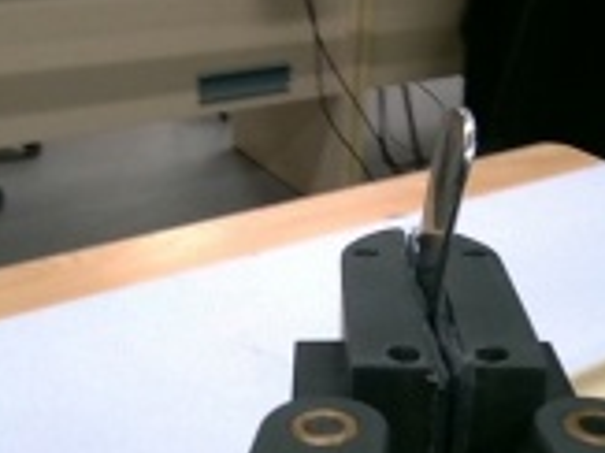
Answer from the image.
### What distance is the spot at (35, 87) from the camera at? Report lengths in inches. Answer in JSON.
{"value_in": 57.7}

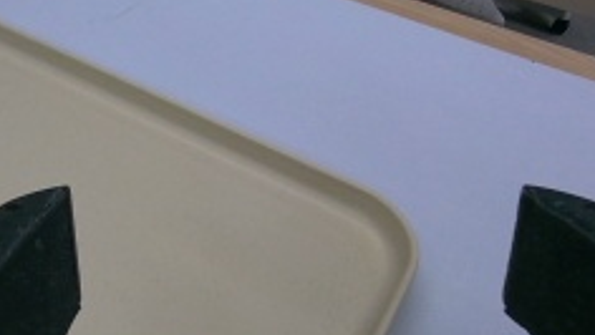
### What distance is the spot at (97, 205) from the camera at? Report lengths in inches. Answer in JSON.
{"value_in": 8.4}

